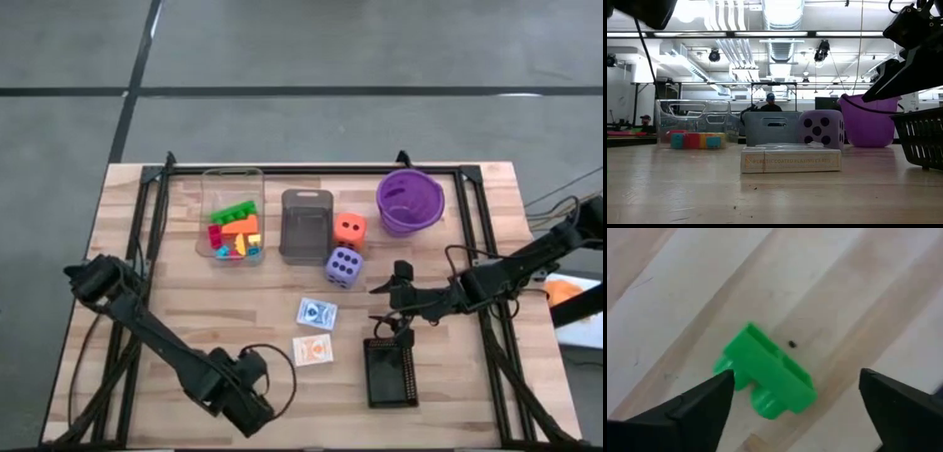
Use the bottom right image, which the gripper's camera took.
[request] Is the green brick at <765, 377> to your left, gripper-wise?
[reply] yes
